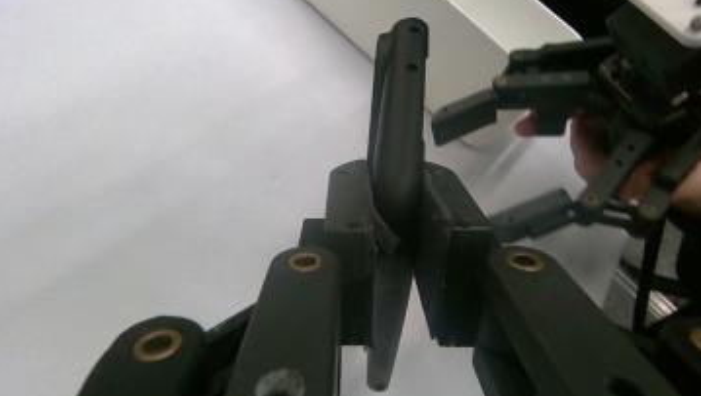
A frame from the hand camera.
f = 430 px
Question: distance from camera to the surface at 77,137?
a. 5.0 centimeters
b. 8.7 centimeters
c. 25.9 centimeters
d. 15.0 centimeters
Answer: c

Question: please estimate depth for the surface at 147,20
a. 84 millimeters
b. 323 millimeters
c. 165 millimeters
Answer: b

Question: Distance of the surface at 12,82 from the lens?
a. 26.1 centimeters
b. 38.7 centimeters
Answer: a

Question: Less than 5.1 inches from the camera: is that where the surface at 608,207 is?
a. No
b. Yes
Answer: a

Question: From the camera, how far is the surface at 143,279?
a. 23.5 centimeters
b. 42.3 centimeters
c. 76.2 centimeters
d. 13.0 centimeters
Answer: a

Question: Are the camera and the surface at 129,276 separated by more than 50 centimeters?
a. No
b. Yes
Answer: a

